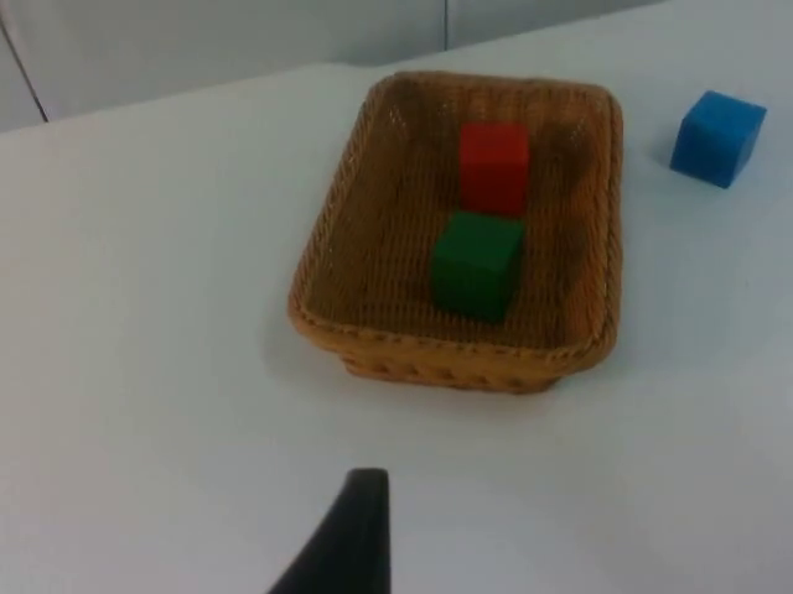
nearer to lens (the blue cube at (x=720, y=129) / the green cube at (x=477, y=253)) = the green cube
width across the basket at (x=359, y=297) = 19.4 centimeters
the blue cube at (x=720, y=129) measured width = 5.9 centimeters
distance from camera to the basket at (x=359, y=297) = 52.4 centimeters
